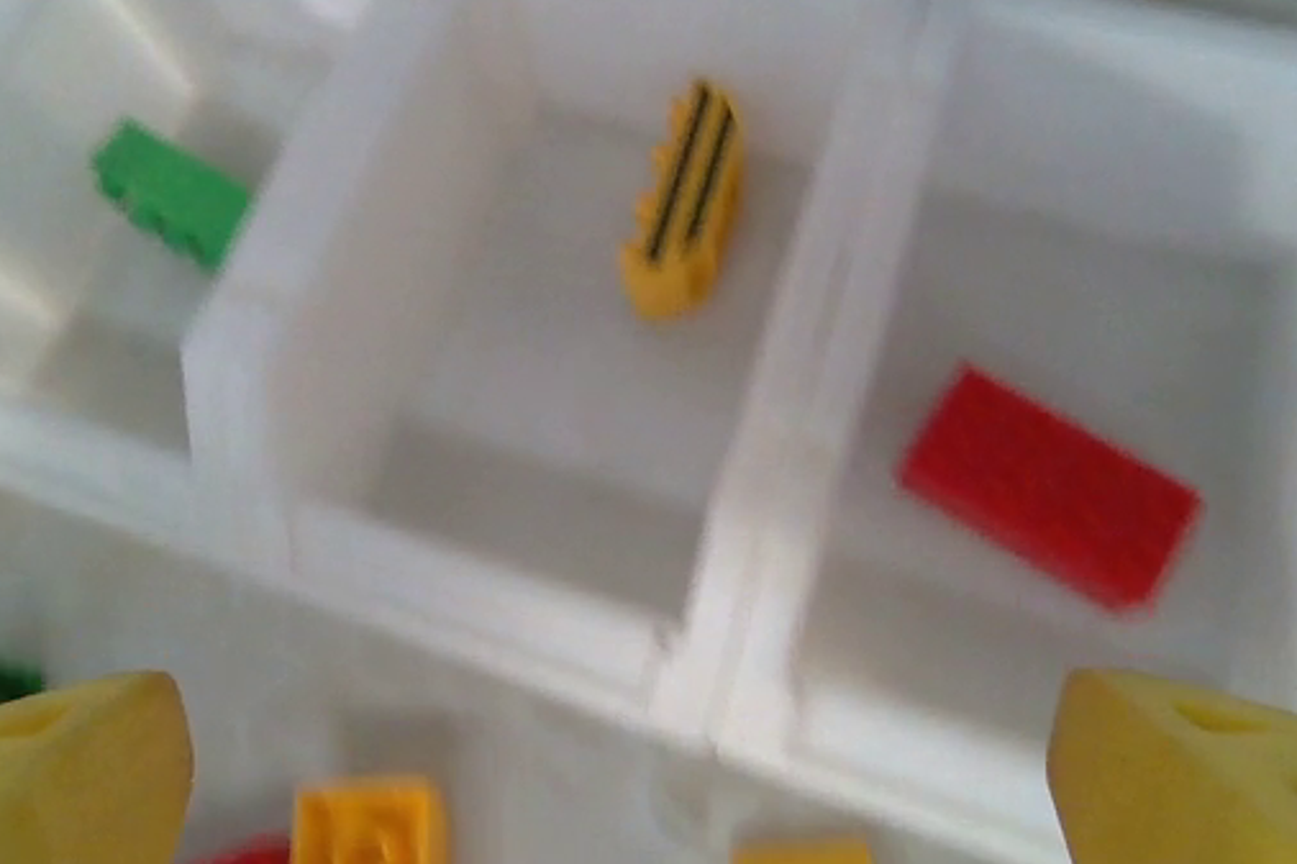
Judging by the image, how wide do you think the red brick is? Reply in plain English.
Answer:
The estimated width of the red brick is 3.4 cm.
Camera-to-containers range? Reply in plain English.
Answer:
The distance between the lens and the containers is 22.7 cm.
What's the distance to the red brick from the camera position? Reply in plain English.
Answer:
From where the picture was taken, the red brick is about 23.8 cm away.
